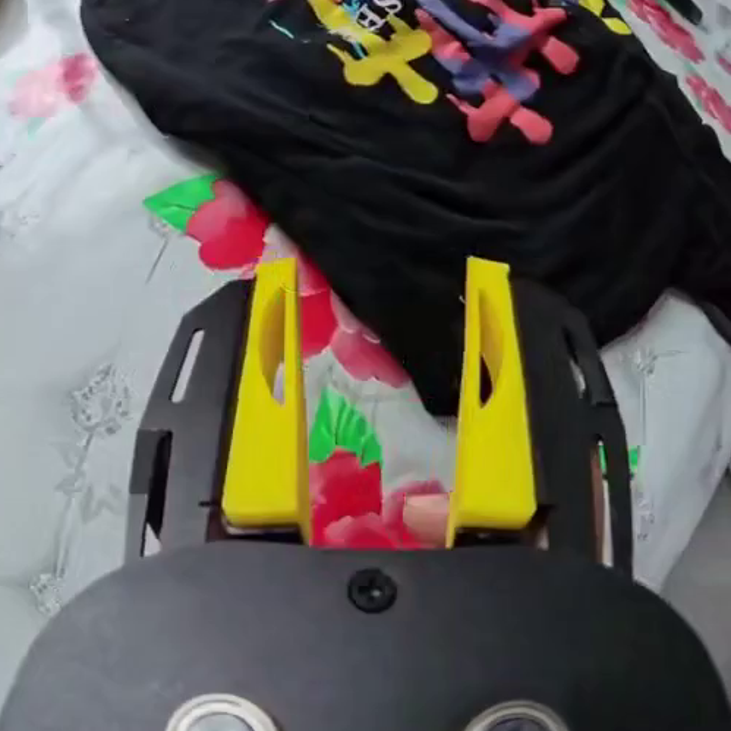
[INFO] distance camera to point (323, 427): 234mm
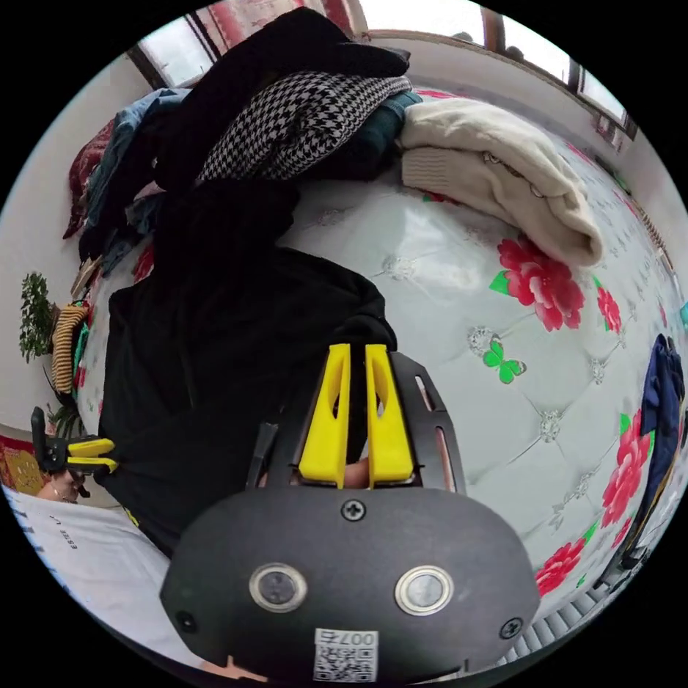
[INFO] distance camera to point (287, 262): 220mm
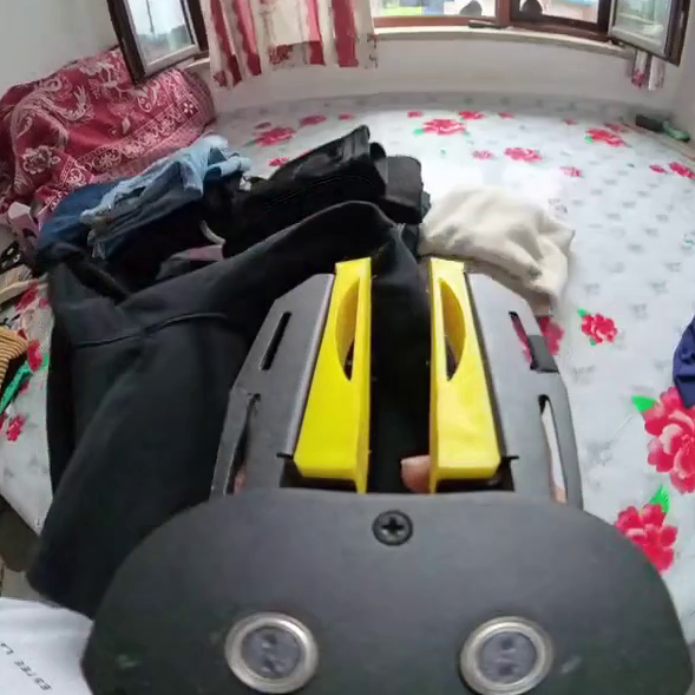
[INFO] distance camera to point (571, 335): 564mm
